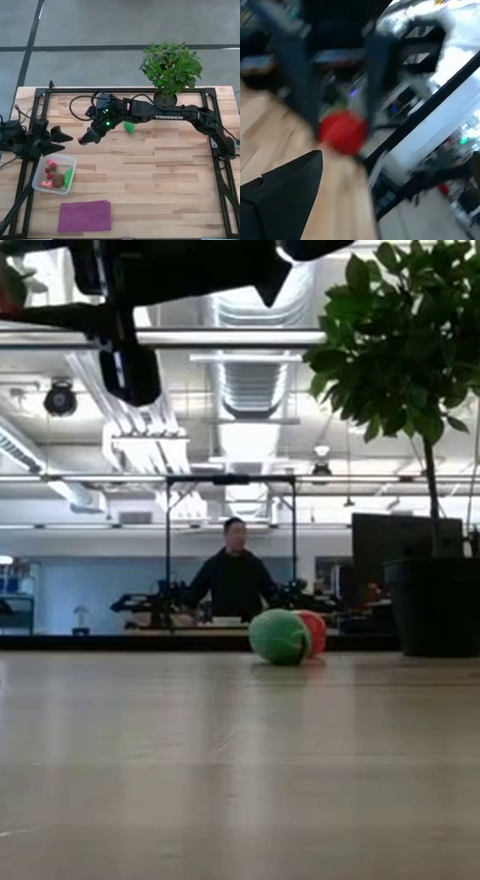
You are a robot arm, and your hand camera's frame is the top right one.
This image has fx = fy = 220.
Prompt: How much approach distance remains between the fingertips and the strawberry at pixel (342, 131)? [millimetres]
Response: 18 millimeters

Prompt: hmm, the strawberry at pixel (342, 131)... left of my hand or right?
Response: left

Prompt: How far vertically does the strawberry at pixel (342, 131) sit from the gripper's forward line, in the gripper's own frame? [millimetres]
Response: up: 9 millimeters

